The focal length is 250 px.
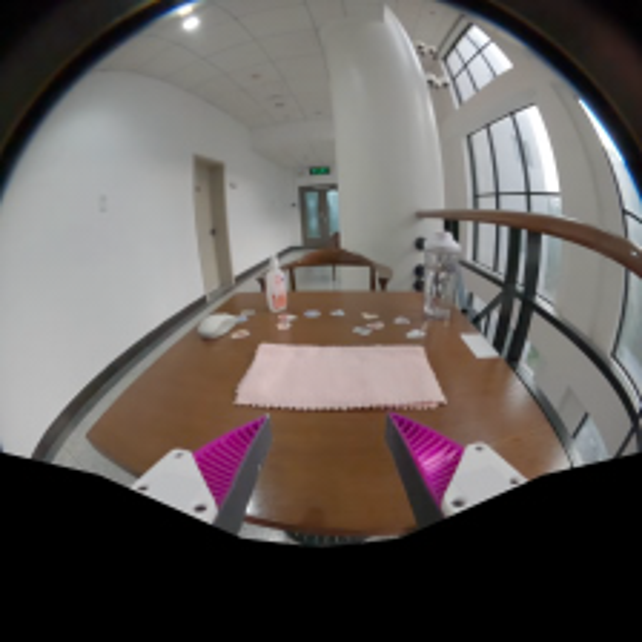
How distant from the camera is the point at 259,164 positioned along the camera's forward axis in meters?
4.699

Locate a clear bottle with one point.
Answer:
[442,282]

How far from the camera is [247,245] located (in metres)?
4.560

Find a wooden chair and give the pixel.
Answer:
(333, 259)

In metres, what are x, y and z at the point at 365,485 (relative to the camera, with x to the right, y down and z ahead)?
(0.044, 0.164, 0.207)

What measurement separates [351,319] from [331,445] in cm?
36.2

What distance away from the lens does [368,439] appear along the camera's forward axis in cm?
26.4

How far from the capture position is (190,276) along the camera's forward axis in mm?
2883

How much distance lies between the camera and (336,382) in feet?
1.213

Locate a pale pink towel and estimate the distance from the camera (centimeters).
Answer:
(339, 376), 38.4 centimeters

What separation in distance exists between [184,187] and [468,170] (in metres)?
6.124

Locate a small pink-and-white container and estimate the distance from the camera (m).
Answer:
(279, 290), 0.635 m

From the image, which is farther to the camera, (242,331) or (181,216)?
(181,216)

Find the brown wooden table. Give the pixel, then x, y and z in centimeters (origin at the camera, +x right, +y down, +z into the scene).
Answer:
(173,408), at (-22.3, 13.3, 31.2)

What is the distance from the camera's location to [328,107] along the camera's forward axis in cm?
333.1

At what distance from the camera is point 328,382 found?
371 millimetres

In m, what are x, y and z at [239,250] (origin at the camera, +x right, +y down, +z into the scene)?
(-1.476, -1.249, 4.228)

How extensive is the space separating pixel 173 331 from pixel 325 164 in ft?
20.885

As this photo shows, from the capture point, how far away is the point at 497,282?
0.605m

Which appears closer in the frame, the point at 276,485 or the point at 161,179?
the point at 276,485

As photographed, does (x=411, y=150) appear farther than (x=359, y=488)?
Yes

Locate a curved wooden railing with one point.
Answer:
(548, 224)

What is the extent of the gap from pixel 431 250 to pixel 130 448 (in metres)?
0.659
